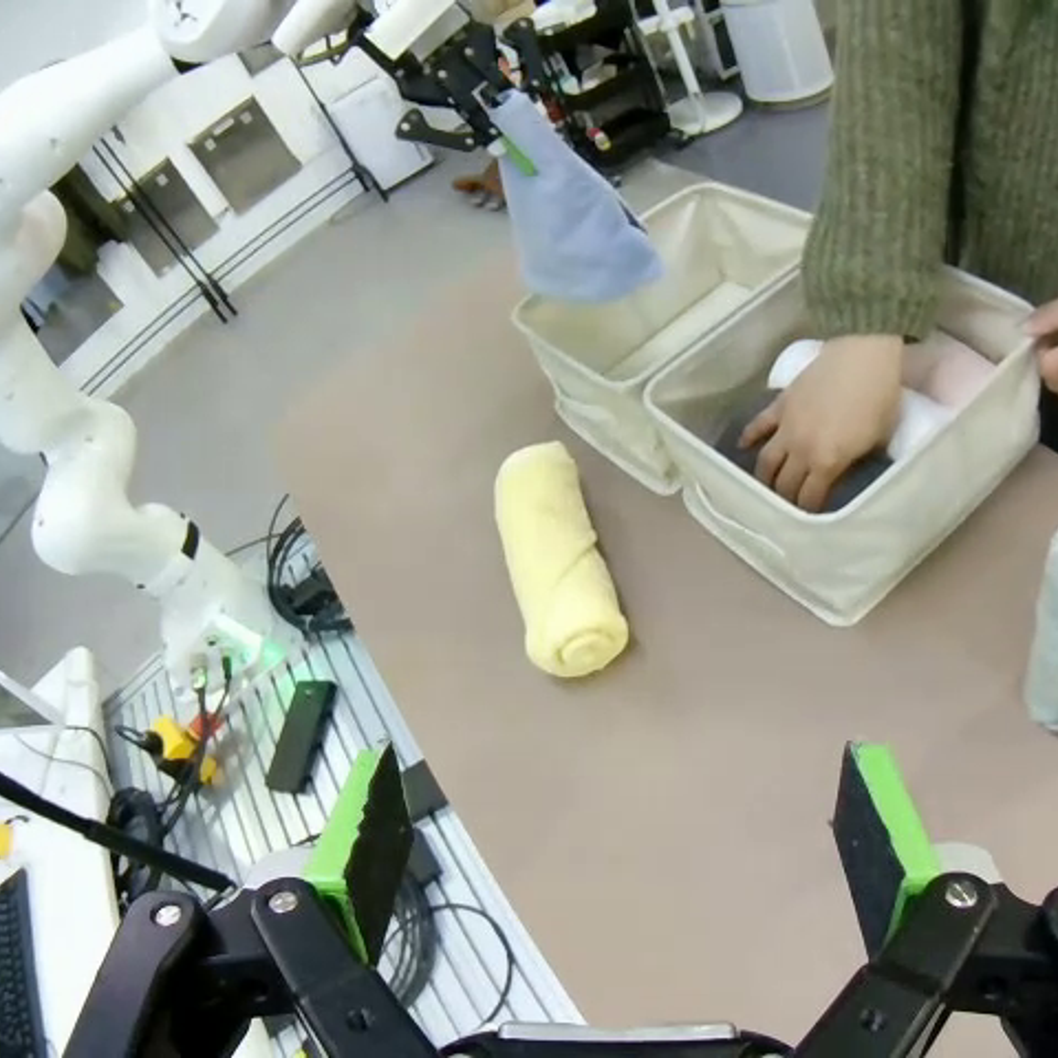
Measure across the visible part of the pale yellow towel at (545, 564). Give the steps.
Real span ≈ 7.6 cm
Endpoints: (511, 575), (595, 549)
Span in pixels = √((595 - 511)² + (575 - 549)²) = 88 px
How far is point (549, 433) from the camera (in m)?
0.882
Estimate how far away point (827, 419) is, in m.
0.576
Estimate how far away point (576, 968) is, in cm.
53.2
